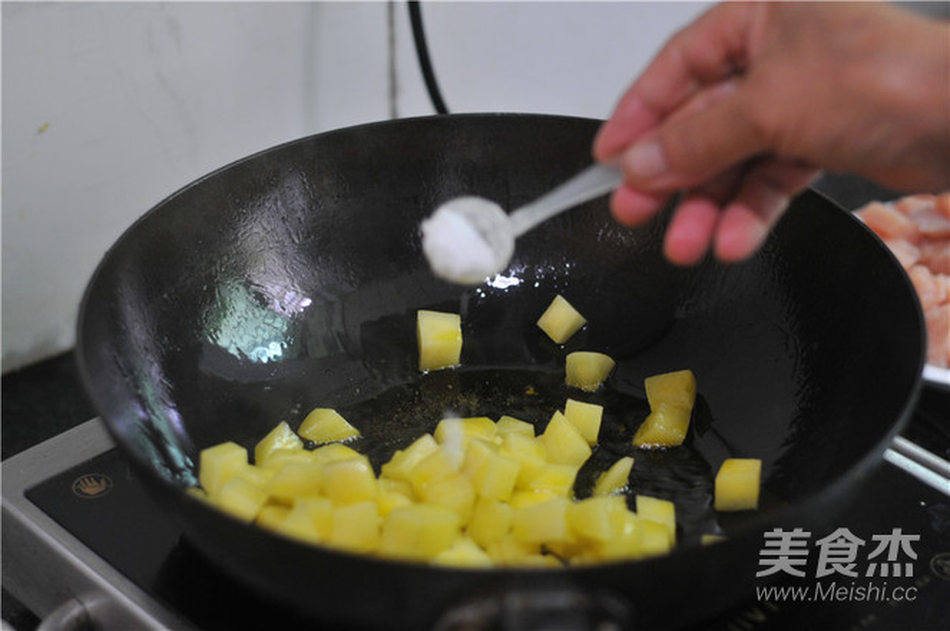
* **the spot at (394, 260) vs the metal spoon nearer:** the metal spoon
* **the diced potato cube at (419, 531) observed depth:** 54.8 centimeters
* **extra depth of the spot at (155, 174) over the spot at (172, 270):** 16.3 centimeters
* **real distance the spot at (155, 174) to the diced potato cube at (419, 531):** 35.8 centimeters
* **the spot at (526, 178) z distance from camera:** 74.9 centimeters
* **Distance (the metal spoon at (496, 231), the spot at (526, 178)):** 13.6 centimeters
